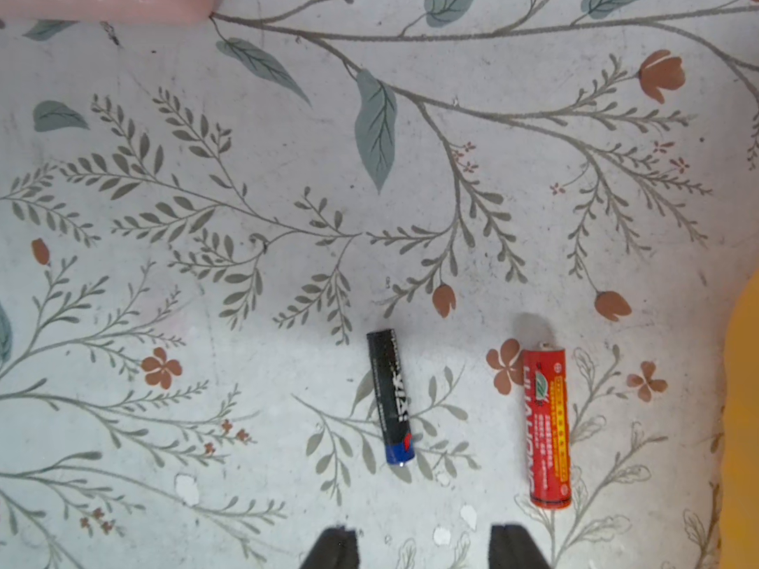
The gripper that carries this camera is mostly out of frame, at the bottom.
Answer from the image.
> Compared with the jaws, is the red battery at pixel (545, 363) on the left or the right?
right
> how far do the fingers have to go forward to get to the red battery at pixel (545, 363)
6.4 cm
